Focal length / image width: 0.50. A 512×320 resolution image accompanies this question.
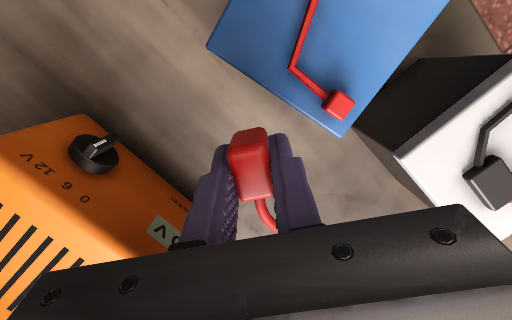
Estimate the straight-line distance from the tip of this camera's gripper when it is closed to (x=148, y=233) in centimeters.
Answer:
11.5

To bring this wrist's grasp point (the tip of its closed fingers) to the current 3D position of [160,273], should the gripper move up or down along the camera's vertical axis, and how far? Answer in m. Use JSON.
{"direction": "down", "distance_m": 0.031}

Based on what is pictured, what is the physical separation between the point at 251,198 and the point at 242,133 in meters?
0.036

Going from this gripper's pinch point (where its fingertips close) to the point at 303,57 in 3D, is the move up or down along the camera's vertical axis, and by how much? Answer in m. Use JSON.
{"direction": "up", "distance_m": 0.048}

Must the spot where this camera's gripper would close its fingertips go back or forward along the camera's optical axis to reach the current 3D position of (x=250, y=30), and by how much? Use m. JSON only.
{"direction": "back", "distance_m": 0.024}

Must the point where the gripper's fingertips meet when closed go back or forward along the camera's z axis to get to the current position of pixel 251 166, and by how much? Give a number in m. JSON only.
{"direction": "back", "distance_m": 0.030}

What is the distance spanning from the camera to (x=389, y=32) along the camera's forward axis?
0.129m

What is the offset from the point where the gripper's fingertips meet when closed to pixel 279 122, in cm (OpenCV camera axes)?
(2.4, -3.3, 10.5)

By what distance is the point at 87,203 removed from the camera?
0.182 metres

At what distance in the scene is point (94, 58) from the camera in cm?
23.9

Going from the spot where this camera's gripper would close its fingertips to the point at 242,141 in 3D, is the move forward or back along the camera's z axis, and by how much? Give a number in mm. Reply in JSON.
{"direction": "back", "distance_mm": 26}

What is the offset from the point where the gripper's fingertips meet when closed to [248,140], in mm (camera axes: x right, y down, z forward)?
(-2, -6, -27)

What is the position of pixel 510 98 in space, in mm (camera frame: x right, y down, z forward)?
(135, -33, 139)

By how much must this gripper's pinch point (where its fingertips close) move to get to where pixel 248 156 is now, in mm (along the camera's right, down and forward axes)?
(-2, 2, -32)

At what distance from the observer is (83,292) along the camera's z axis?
64mm

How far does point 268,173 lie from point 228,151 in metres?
0.021

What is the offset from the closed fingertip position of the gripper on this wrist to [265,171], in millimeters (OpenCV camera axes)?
(6, 9, -29)

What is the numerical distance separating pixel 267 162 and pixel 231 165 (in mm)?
17

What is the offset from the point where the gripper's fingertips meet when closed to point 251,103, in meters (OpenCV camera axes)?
(-0.003, -0.051, 0.099)

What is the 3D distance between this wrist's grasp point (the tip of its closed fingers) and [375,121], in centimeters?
11.6
